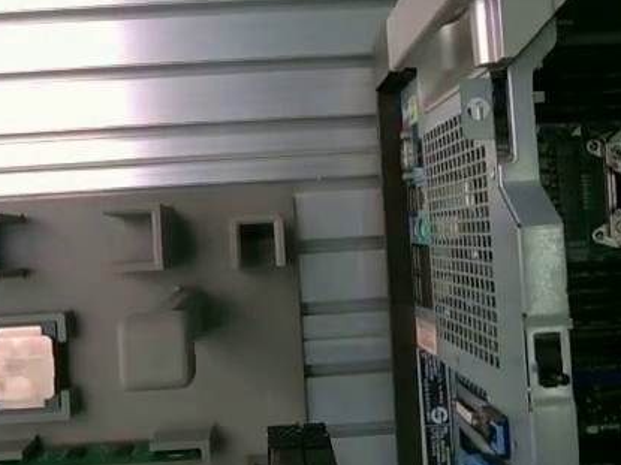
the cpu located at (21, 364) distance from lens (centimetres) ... 34.6
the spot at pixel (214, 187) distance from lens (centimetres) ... 37.9
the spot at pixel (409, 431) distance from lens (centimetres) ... 37.4
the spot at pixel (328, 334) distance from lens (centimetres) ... 38.6
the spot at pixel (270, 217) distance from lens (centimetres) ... 33.8
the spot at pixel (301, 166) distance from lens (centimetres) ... 38.5
